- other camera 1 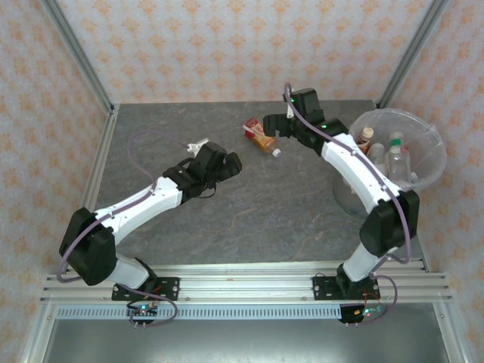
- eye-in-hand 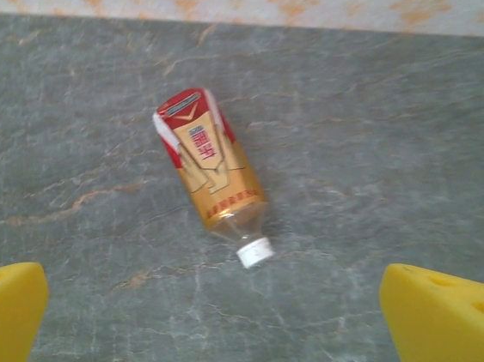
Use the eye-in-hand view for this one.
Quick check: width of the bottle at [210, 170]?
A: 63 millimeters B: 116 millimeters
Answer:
A
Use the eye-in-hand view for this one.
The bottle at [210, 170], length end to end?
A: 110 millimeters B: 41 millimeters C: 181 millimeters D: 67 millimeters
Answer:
C
